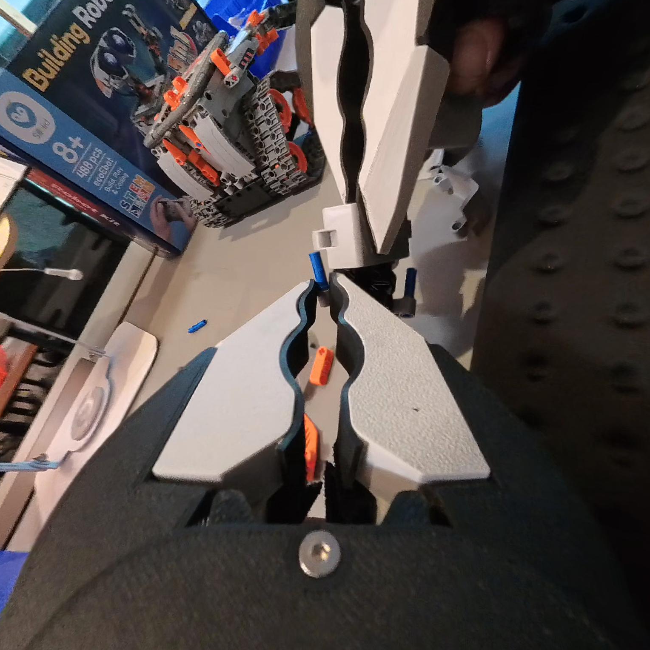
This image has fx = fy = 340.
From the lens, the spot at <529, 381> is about 12.3 cm away.
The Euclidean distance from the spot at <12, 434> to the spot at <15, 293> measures 85.3 cm.
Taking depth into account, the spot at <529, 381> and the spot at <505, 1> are 12.3 cm apart.
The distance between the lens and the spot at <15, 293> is 120.3 cm.
